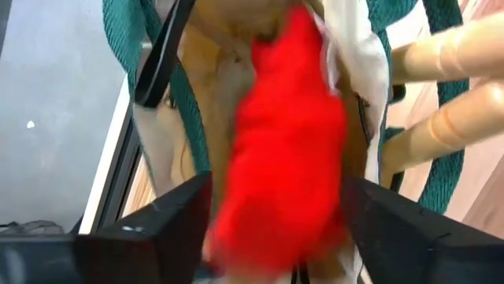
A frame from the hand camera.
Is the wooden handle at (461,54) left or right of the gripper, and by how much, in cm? Right: 5.5 cm
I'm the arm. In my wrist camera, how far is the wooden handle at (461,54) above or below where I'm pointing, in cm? Up: 5.5 cm
